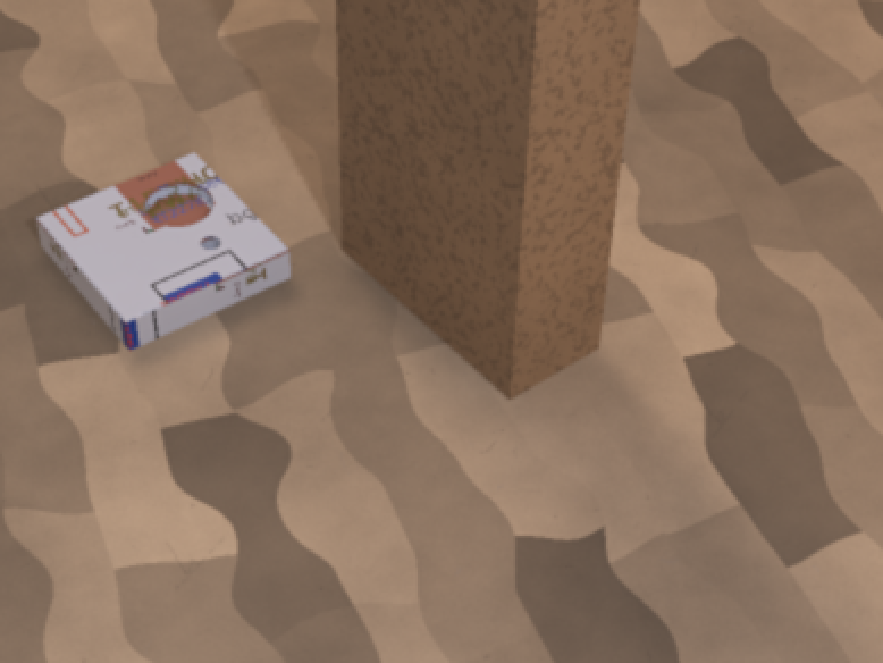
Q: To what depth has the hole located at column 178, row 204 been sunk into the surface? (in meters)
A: ~0.006 metres
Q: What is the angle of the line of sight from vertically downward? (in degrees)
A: ~46 degrees
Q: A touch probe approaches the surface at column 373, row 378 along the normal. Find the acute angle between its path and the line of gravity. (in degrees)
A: ~0 degrees
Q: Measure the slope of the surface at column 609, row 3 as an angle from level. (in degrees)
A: ~90 degrees
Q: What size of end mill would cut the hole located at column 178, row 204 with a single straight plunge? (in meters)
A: ~0.025 metres
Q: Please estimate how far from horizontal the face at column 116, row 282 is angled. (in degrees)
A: ~0 degrees
